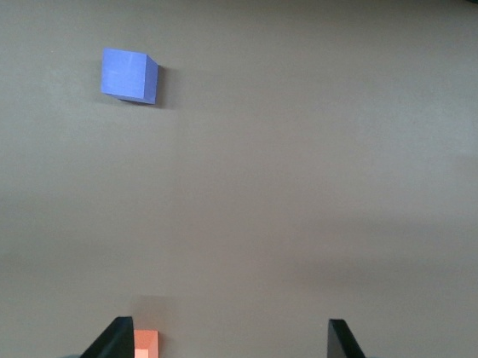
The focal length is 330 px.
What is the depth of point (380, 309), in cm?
59.4
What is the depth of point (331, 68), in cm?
52.0
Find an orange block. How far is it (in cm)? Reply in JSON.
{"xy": [146, 351], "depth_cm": 53.4}
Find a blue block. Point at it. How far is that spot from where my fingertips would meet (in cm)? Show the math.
Where the fingertips would meet: at (234, 326), depth ~ 16.4 cm
Blue block: at (129, 72), depth ~ 45.3 cm
Ahead = object depth - fingertip depth = 45.3 - 16.4 = 28.9 cm
Right of the fingertips ~ -16.4 cm
Down from the fingertips ~ -24.5 cm
Straight-line distance = sqrt(ahead**2 + right**2 + down**2) = sqrt(28.9**2 + (-16.4)**2 + (-24.5)**2) = 41.3 cm
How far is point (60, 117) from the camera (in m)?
0.52
